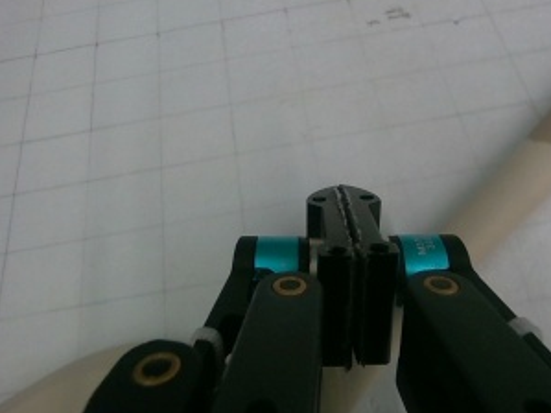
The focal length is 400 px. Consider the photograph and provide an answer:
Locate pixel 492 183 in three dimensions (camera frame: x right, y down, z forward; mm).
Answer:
(62, -7, 110)

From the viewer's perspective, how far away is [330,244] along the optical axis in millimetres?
76

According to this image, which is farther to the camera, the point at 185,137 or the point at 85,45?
the point at 85,45

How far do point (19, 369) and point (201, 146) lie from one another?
0.255 feet

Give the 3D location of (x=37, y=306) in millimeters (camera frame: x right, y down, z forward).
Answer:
(-66, 28, 114)

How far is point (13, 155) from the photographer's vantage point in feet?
0.448

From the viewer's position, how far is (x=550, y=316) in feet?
0.315

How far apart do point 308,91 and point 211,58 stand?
38 mm

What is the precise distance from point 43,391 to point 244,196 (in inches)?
2.65

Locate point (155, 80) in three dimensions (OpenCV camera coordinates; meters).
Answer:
(-0.041, -0.043, 0.140)

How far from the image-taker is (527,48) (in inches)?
5.02

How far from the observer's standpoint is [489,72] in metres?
0.124

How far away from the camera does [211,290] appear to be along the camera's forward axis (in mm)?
107

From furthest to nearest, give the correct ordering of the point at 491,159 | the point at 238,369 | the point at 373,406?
the point at 491,159 > the point at 373,406 > the point at 238,369

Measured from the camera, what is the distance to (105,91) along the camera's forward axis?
14.1 centimetres

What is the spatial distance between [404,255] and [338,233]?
1.4 centimetres

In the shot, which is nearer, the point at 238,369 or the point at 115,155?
the point at 238,369

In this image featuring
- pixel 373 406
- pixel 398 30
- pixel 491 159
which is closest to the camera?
pixel 373 406

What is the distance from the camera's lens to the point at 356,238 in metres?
0.078

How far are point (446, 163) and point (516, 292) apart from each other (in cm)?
3.9

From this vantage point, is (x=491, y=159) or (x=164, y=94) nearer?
(x=491, y=159)

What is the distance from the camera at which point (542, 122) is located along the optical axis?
0.116 metres
